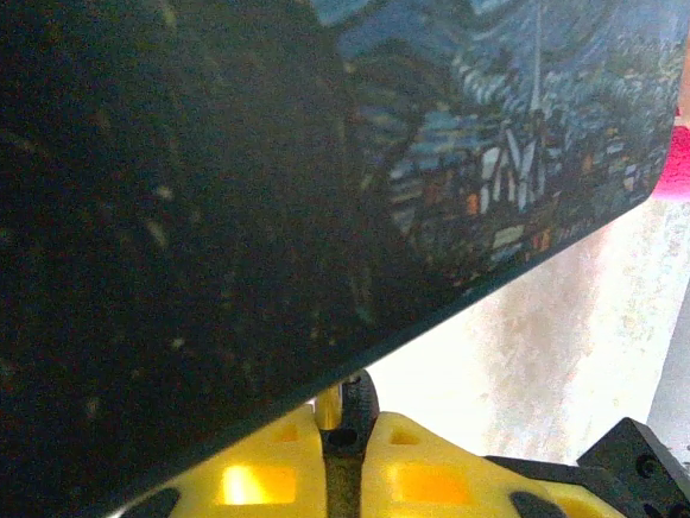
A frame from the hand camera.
Report the point-to-point distance between the key @ [343, 438] and point [646, 500]. Report lengths in cm. Roughly 9.9 cm
checking depth order, the key @ [343, 438] or point [646, 500] nearer the camera? The key @ [343, 438]
Which one is closer up, point [133, 397] or point [558, 384]? Point [133, 397]
Give me the range from the camera to point [628, 77]. Report lengths in cm. Roughly 8.8 cm
How far is point [476, 188] to point [558, 384] (cm)? Roughly 29.1 cm
What depth would a depth sensor at the camera report for point [346, 140] (cm)? Roughly 5.4 cm
